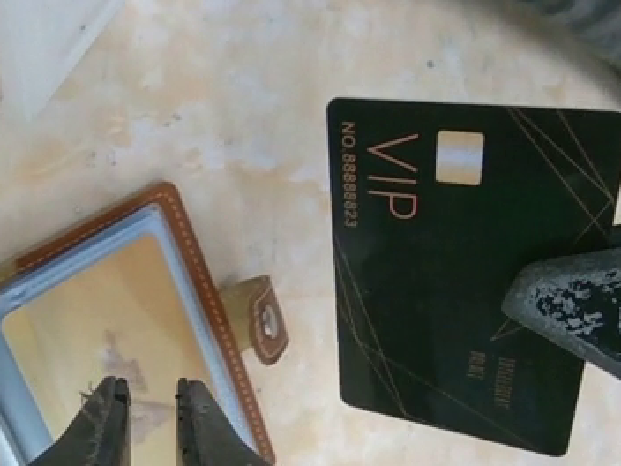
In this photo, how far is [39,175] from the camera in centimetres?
19.8

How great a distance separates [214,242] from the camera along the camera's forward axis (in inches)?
9.61

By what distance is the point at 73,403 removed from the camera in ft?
0.614

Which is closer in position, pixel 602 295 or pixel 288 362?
pixel 602 295

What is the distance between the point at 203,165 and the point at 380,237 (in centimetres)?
8.9

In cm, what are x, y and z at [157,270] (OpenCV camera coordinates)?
(-4.3, 1.1, 21.1)

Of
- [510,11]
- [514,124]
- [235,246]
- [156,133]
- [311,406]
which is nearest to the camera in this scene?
[514,124]

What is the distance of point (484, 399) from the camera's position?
0.597 feet

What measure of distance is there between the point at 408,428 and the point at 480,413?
14.2cm

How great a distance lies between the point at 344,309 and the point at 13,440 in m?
0.087

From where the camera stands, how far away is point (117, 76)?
0.219 metres

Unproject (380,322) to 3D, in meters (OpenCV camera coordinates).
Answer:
(0.015, 0.021, 0.181)

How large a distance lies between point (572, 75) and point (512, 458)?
19.9 cm

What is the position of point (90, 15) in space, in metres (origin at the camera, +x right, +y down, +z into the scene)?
(-0.050, -0.050, 0.173)

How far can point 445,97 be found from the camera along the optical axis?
0.347 metres

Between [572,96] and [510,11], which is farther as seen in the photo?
[572,96]

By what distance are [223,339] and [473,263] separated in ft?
0.313

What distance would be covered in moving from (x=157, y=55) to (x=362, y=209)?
0.319ft

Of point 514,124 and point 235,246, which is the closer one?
point 514,124

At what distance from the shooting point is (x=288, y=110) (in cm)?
27.3

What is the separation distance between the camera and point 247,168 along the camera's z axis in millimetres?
257

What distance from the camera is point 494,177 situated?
0.155m

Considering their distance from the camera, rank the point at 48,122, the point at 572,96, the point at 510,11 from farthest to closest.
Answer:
1. the point at 572,96
2. the point at 510,11
3. the point at 48,122
